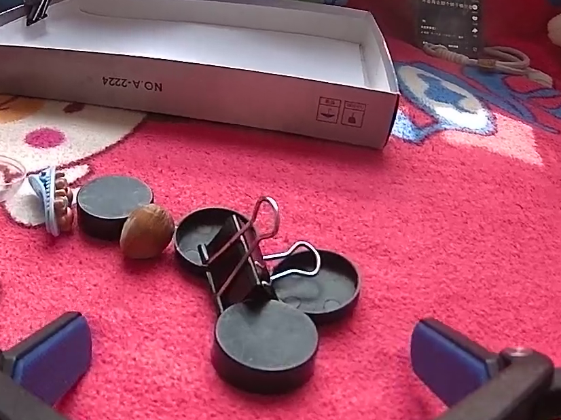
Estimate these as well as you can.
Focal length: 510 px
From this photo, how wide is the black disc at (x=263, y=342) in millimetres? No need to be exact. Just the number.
31
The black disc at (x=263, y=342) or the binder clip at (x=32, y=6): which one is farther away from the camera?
binder clip
